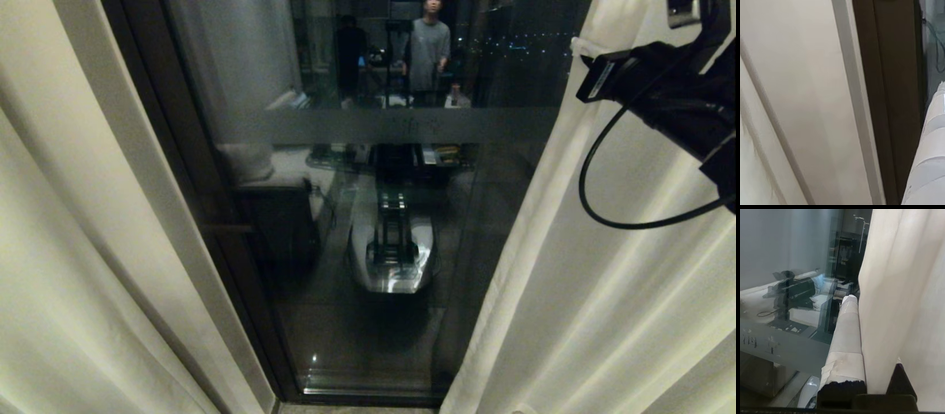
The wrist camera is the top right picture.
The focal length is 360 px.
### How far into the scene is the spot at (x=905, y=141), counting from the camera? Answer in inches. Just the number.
29.9

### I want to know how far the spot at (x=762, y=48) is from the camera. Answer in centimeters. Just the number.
56.0

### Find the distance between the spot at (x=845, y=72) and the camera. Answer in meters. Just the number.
0.558

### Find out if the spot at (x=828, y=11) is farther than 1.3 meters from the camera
nope

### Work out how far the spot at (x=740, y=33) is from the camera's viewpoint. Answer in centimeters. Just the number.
55.2

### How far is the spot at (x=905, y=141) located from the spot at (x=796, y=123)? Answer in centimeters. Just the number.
24.6

